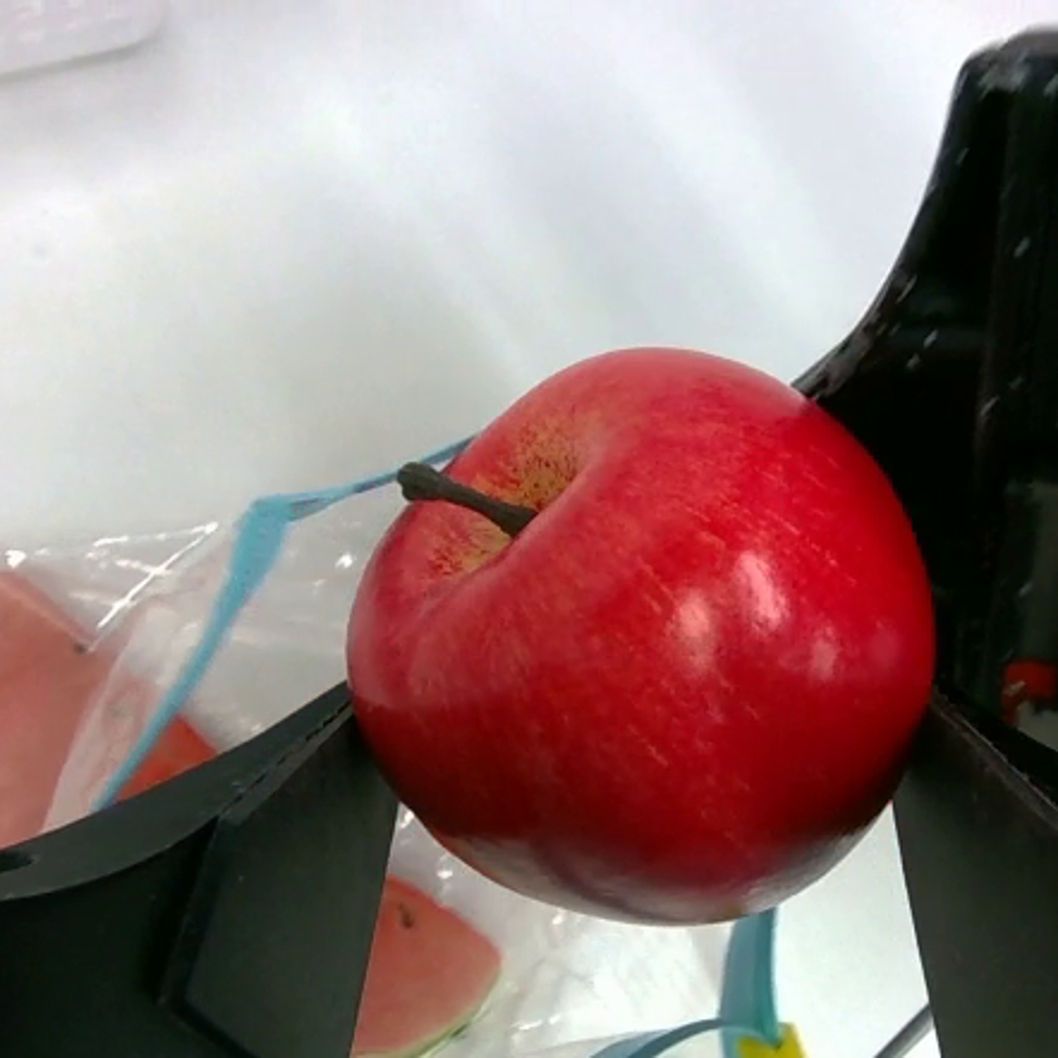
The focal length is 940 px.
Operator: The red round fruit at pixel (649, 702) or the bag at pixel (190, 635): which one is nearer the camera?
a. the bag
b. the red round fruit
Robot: b
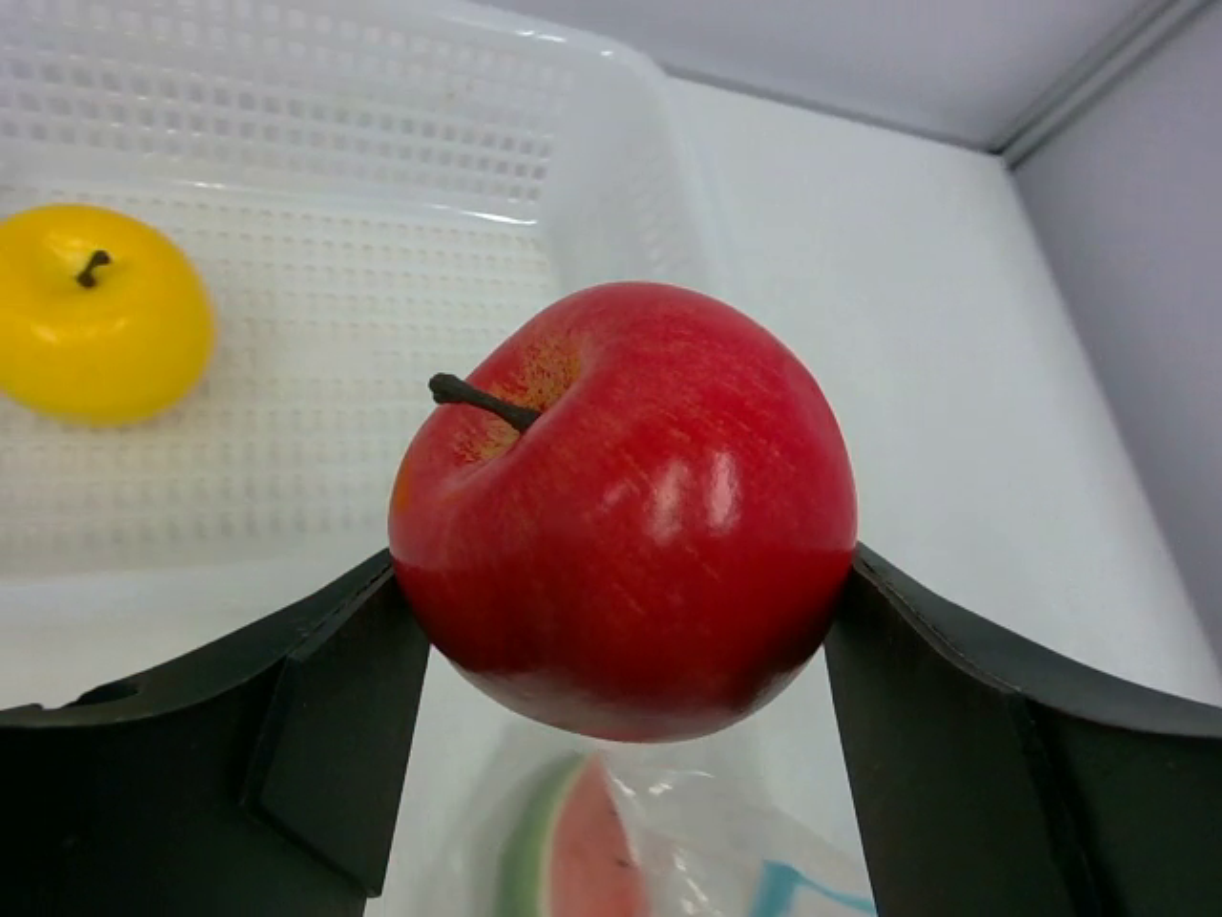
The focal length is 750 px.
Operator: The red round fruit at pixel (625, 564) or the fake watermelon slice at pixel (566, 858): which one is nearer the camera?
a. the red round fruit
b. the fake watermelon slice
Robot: a
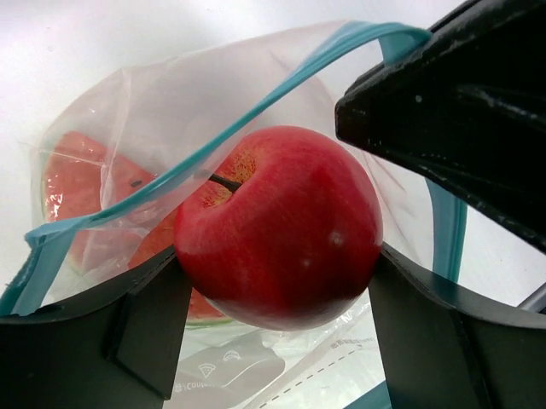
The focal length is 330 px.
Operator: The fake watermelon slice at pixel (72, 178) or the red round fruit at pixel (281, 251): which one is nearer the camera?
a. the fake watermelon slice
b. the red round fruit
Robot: b
